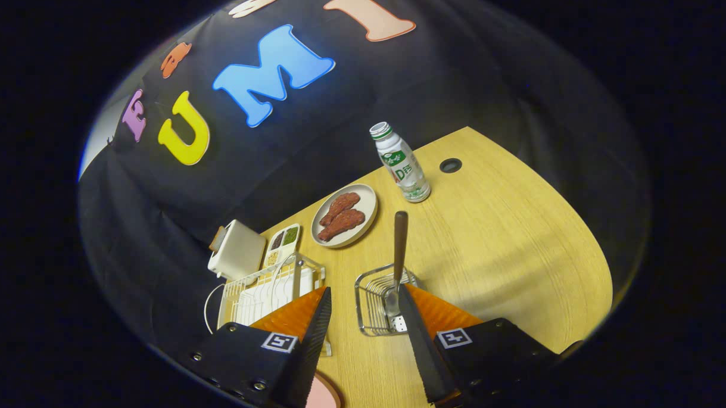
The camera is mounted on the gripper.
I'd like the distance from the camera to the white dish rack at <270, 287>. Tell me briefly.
The estimated depth of the white dish rack at <270, 287> from the camera is 44.9cm.

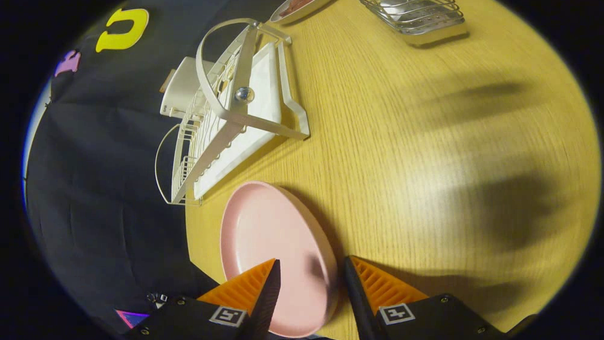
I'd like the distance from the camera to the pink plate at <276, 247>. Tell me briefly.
The estimated depth of the pink plate at <276, 247> from the camera is 19.8cm.

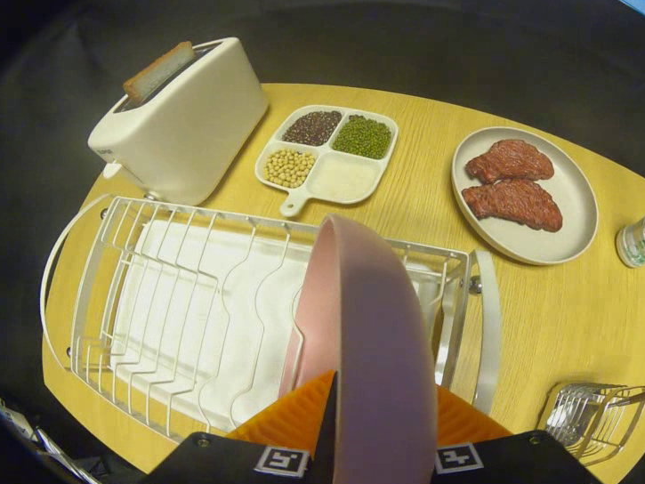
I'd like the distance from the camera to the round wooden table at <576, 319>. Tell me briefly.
The estimated depth of the round wooden table at <576, 319> from the camera is 21.6cm.

